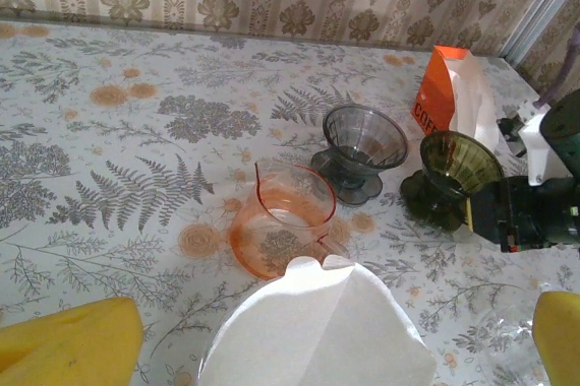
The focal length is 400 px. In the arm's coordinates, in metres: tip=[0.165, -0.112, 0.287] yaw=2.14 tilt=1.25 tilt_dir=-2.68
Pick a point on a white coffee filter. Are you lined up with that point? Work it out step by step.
White coffee filter: pixel (326, 340)
Where the gripper would land if lowered vertically: below the picture
Offset right in the picture ~ 0.034 m
Offset up in the picture ~ 0.044 m
Picture right, in the arm's axes = (cos(yaw), sin(yaw)) = (cos(2.14), sin(2.14)) = (-0.539, 0.842)
Picture up, in the arm's axes = (-sin(yaw), cos(yaw)) = (-0.842, -0.539)
Move = offset right * picture right + offset up * picture up = 0.034 * (-0.539, 0.842) + 0.044 * (-0.842, -0.539) = (-0.055, 0.005) m
Target = tip + move = (0.165, -0.112) + (-0.055, 0.005) = (0.110, -0.107) m
Length of the move = sqrt((-0.055)**2 + 0.005**2) = 0.055 m
Lined up (within 0.02 m)? 0.055 >= 0.02, so no
